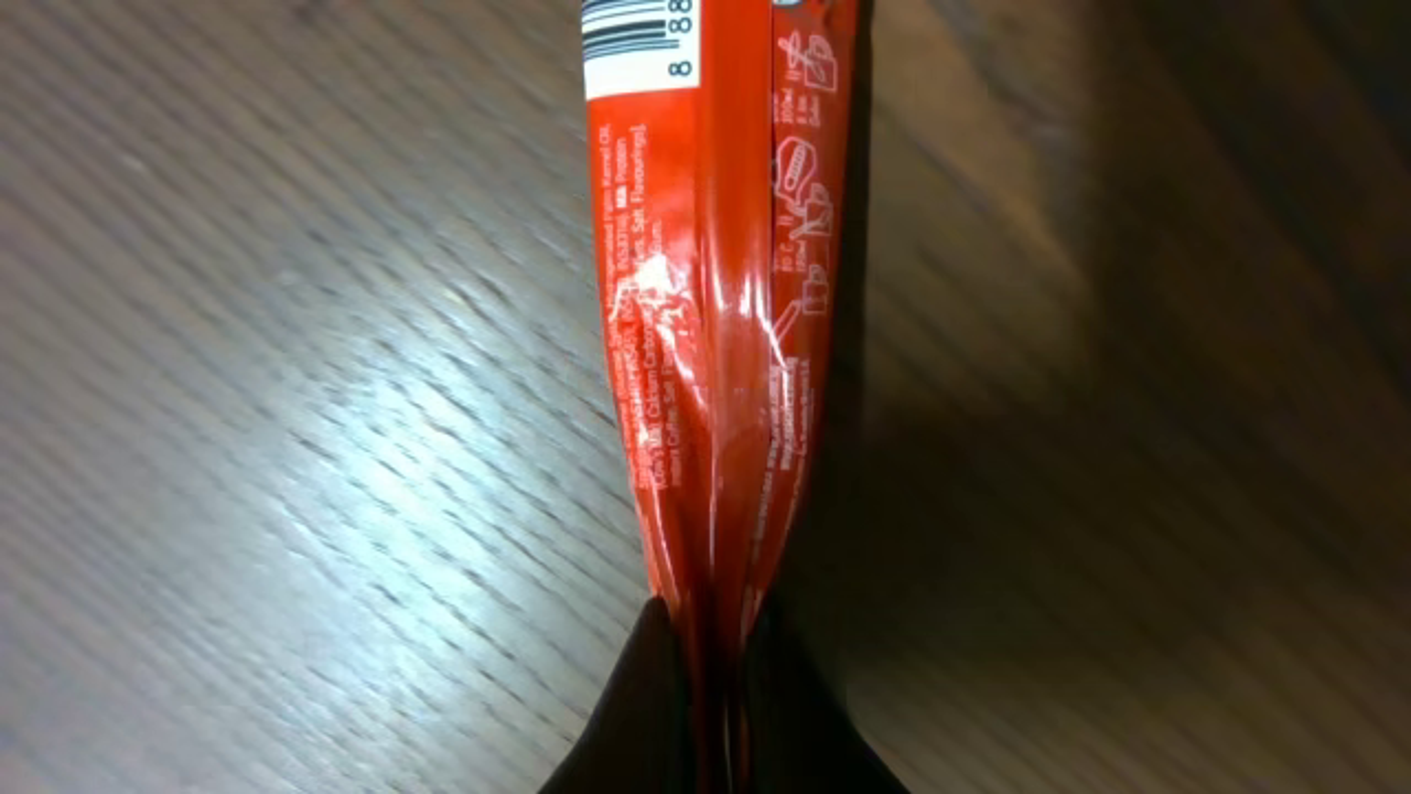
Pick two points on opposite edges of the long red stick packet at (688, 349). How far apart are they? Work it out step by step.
Real size ≈ 2.5 cm
Edges: (607, 349), (827, 349)
Size in pixels = 827 - 607 = 220 px
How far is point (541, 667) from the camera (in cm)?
10.4
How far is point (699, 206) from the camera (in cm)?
7.7
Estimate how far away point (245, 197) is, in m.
0.09
